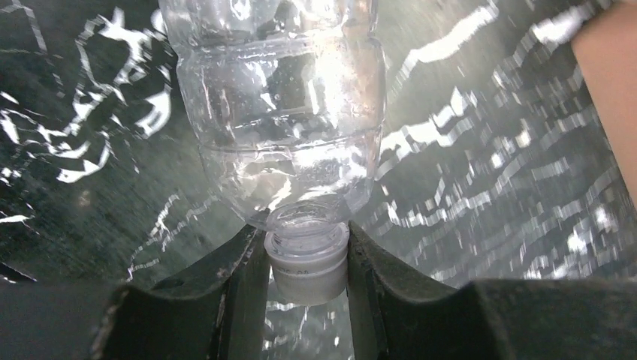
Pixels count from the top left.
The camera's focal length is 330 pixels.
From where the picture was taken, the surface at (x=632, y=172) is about 23.8cm away.
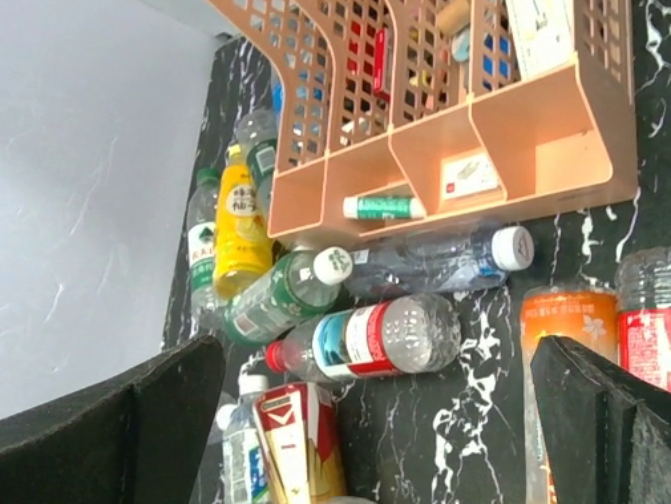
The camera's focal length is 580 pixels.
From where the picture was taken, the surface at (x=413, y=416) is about 49.6cm away.
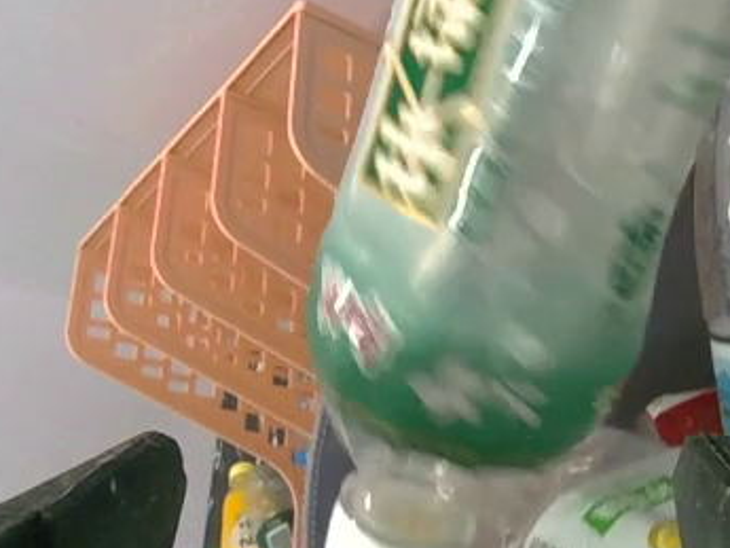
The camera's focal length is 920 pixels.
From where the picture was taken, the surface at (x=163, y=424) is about 109.7cm away.
